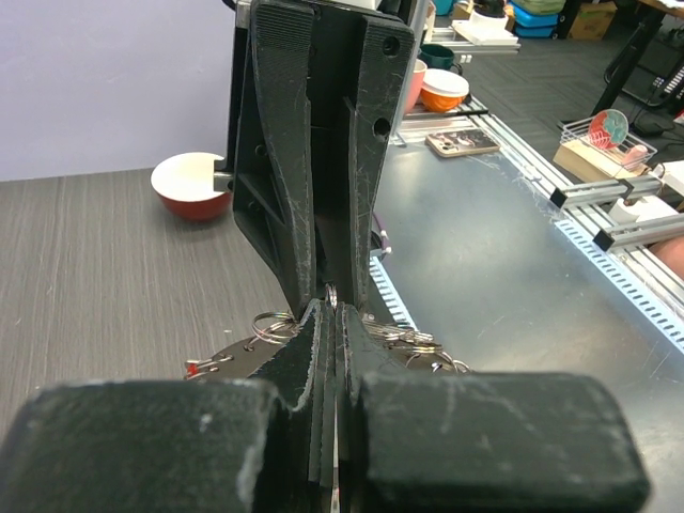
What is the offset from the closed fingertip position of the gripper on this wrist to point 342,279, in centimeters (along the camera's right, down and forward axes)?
(0.3, -1.0, 2.2)

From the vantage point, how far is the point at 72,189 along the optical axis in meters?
0.633

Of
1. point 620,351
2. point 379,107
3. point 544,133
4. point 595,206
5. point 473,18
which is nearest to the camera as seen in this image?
point 379,107

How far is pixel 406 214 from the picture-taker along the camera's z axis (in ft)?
2.246

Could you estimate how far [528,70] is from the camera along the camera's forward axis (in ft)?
11.877

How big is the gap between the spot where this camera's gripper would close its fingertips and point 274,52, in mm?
98

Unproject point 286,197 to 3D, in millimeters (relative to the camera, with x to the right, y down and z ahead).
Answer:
(-22, -24, 163)

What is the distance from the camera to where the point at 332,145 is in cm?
19.1

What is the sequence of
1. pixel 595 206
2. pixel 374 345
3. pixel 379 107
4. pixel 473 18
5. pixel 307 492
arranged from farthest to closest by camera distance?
pixel 473 18
pixel 595 206
pixel 379 107
pixel 374 345
pixel 307 492

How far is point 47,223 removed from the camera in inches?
22.75

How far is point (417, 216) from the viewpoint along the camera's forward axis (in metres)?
0.686

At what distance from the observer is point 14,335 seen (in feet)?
1.498

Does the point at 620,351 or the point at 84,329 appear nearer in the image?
the point at 84,329

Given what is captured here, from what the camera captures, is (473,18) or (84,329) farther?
(473,18)

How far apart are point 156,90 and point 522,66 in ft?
12.543

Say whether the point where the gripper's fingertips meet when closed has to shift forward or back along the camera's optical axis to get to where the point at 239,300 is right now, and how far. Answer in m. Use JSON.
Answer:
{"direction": "forward", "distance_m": 0.377}

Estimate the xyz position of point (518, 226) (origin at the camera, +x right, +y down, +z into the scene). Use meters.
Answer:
(0.295, -0.055, 0.700)

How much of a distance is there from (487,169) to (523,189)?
0.259 ft

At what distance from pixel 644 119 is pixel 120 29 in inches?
150.37

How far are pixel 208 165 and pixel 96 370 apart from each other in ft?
1.066

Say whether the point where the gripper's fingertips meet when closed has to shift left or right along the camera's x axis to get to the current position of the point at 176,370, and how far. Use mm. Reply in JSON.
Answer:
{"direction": "left", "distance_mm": 176}

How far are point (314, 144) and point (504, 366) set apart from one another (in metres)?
0.416

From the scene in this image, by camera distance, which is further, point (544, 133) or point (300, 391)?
point (544, 133)

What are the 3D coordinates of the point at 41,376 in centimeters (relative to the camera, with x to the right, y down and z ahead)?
(-31.2, 12.2, 42.8)

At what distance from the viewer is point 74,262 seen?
53.6cm

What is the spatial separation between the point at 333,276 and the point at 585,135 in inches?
112.27

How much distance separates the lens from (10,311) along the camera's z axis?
1.560 feet
